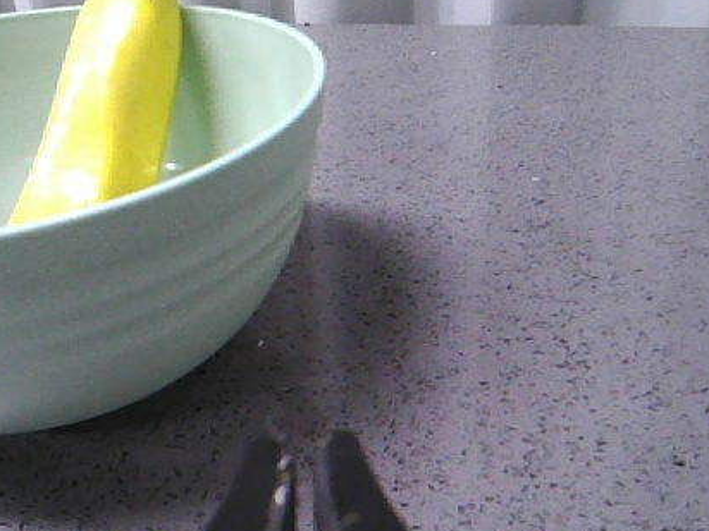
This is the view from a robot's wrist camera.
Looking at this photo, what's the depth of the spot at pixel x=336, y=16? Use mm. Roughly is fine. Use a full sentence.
The distance from the camera to the spot at pixel x=336, y=16 is 659 mm.
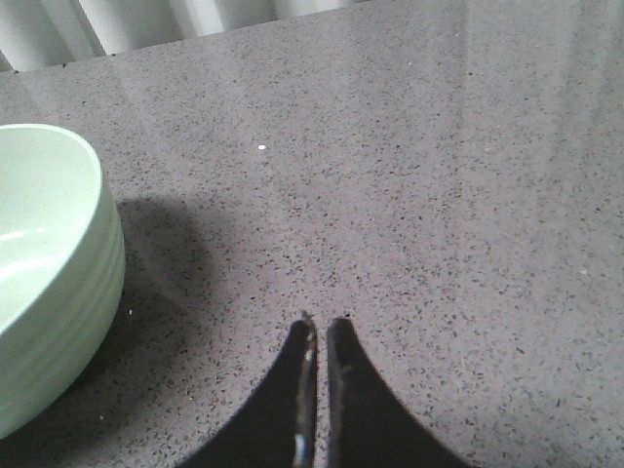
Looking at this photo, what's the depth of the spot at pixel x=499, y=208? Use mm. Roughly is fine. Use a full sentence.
The distance from the camera to the spot at pixel x=499, y=208 is 302 mm.
